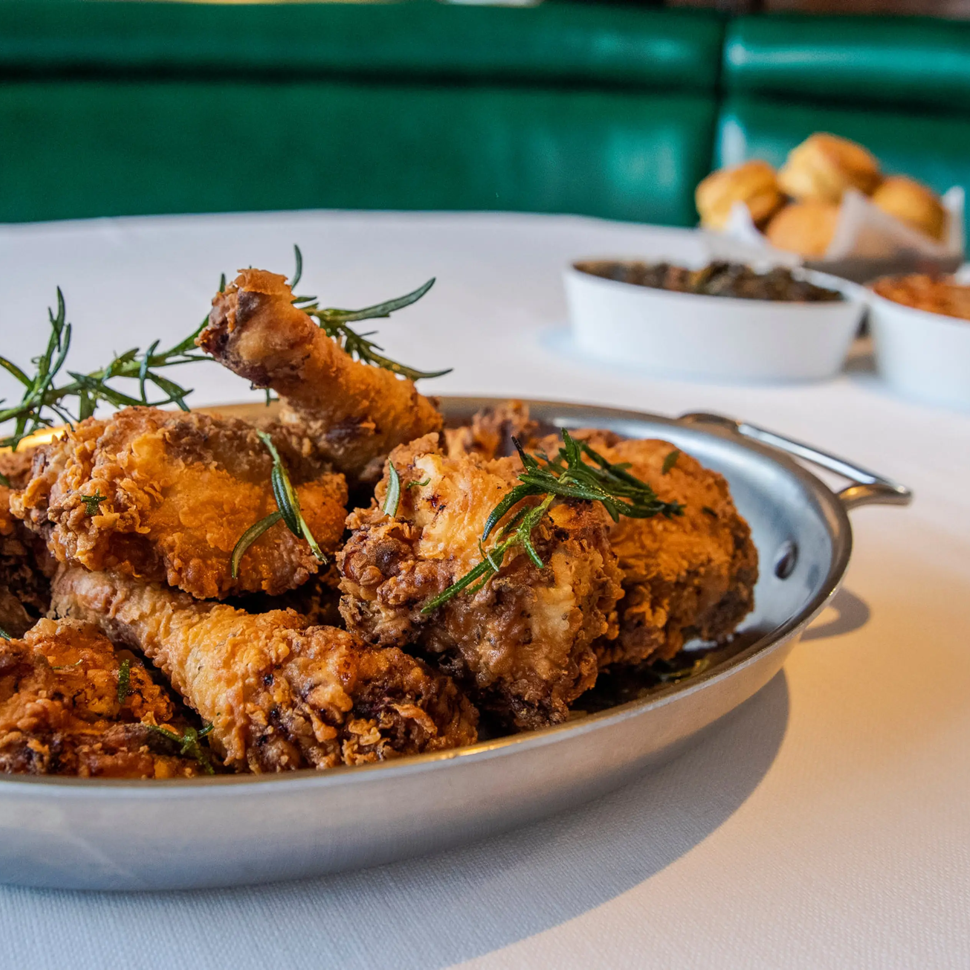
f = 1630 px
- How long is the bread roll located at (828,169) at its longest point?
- 6.6 centimeters.
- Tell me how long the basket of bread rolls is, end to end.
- 16.9 centimeters.
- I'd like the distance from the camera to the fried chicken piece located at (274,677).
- 43.4 centimeters.
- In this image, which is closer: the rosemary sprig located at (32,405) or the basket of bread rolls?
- The rosemary sprig.
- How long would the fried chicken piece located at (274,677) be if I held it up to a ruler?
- 11.8 centimeters.
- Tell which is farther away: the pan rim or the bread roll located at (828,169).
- The bread roll.
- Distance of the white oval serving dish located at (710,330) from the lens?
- 78.4 centimeters.
